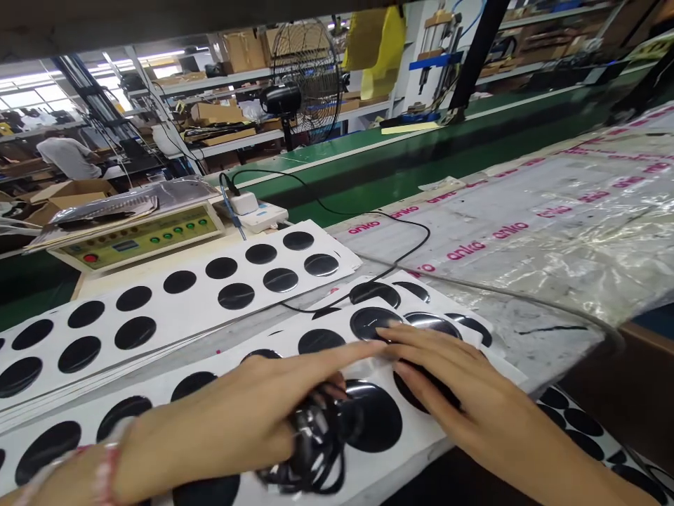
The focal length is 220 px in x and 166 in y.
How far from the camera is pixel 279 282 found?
0.357 m

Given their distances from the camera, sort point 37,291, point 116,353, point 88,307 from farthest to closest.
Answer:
point 37,291 → point 88,307 → point 116,353

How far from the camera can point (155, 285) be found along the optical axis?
26.4 centimetres

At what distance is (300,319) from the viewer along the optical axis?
0.263m

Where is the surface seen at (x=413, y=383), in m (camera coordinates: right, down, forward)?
(0.056, 0.135, 0.196)

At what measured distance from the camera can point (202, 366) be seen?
7.97 inches

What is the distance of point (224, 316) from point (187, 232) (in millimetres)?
219

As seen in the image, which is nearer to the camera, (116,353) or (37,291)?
(116,353)

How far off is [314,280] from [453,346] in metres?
0.164

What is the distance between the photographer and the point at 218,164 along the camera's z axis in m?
1.858

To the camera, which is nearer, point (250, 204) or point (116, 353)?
point (116, 353)

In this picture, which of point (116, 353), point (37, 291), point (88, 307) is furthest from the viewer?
point (37, 291)

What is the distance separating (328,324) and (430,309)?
11.8 cm

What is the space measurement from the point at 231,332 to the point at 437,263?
308 millimetres

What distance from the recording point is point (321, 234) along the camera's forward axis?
14.46 inches

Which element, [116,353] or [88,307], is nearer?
[116,353]

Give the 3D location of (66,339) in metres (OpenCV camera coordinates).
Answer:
(-0.340, 0.148, 0.197)

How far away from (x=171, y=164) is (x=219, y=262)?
2061 millimetres

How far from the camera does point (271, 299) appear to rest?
281 millimetres

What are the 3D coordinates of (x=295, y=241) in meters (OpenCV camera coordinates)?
(-0.069, -0.024, 0.348)

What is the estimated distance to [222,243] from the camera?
34.7 cm

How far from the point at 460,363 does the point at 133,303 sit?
14.43 inches

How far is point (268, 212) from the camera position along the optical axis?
0.409 meters
